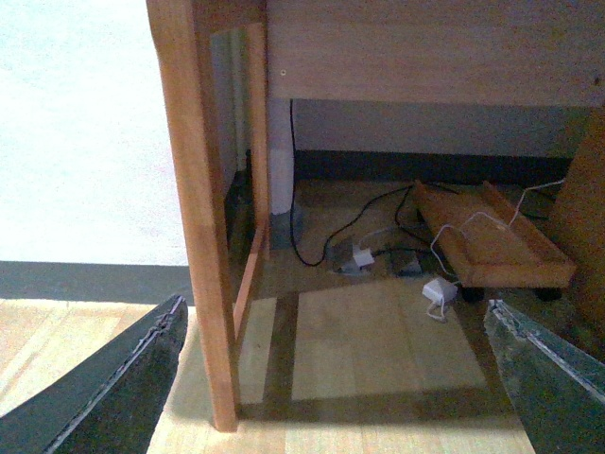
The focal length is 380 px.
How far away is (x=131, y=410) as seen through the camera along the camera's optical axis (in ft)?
0.249

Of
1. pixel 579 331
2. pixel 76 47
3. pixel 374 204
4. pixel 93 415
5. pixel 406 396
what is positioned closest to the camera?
pixel 93 415

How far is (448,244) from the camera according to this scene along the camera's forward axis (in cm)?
91.5

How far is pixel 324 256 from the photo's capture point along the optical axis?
106.7cm

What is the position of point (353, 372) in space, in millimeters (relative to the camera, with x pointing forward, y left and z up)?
(717, -97, -266)

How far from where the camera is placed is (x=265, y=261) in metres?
1.032

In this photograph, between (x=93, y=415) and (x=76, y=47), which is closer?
(x=93, y=415)

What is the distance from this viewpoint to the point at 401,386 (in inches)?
27.16

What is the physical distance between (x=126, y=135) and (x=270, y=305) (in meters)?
0.476

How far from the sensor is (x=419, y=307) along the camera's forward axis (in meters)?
0.891

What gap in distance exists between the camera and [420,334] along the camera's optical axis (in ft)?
2.667

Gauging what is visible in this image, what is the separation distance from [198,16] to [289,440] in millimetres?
590

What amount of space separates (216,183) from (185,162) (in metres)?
0.048

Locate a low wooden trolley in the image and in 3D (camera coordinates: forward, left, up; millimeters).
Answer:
[491,247], at (925, -465, -37)

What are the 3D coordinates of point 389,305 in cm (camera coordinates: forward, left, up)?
(89.5, -20.8, -17.5)

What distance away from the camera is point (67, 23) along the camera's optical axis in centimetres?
53.4

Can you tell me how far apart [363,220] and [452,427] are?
73.3cm

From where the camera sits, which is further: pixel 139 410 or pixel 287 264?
pixel 287 264
